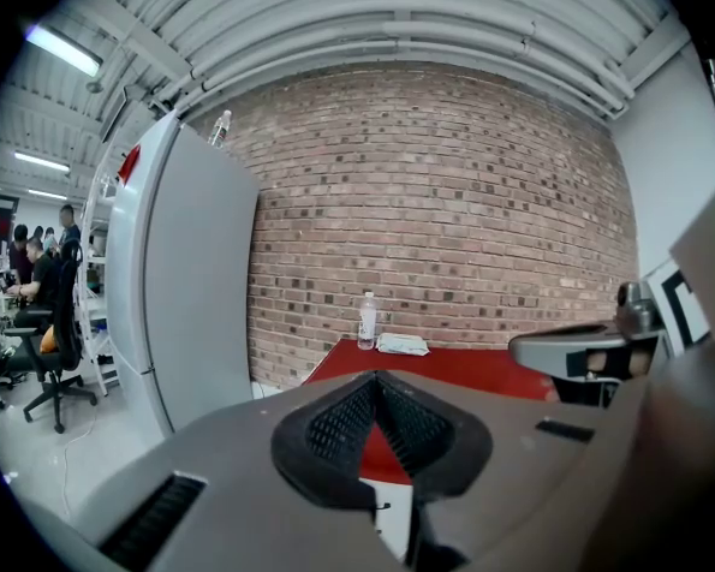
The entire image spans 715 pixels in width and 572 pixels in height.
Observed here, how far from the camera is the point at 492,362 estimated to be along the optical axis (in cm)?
56.8

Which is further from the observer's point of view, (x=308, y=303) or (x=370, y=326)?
(x=308, y=303)

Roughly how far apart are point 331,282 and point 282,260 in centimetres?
27.6

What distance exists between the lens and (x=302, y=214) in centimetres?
83.9

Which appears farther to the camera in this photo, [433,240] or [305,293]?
[305,293]

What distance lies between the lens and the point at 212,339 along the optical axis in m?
0.65

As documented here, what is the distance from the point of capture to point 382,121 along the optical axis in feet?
2.45

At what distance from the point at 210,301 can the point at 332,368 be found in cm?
56.4

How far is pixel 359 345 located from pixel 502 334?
662mm

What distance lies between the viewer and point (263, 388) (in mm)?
931

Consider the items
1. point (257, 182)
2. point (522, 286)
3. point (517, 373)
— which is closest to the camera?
point (517, 373)

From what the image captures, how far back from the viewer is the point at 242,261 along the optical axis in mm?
789

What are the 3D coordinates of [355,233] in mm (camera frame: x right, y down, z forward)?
(-12, -234, 795)

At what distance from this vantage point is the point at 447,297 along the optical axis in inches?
28.82

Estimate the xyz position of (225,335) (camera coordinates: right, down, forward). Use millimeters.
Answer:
(-601, 227, 722)

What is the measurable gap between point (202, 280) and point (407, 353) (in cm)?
83.4

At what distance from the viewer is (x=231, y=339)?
75.9 cm

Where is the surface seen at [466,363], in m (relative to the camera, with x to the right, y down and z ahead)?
(0.398, 0.289, 0.575)

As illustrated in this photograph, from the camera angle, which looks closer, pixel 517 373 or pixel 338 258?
pixel 517 373

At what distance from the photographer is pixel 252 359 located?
931mm

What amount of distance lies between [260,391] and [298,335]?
483 millimetres

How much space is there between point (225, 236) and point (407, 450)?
888 mm

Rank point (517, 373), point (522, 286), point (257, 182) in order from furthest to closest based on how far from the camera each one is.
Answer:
point (257, 182), point (522, 286), point (517, 373)
